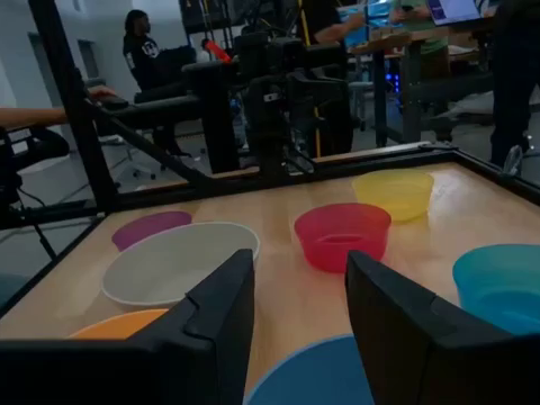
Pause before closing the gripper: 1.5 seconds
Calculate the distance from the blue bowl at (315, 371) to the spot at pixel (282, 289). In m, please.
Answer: 0.190
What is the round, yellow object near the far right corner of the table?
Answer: It is a bowl.
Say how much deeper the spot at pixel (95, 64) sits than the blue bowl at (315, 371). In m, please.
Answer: 3.773
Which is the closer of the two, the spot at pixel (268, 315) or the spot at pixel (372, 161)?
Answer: spot at pixel (268, 315)
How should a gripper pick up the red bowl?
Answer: It should pinch the bowl's rim gently, with one finger inside and one outside, and lift it straight up.
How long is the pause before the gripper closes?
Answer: The pause lasts 1.5 seconds.
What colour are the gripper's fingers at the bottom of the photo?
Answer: The gripper's fingers are black.
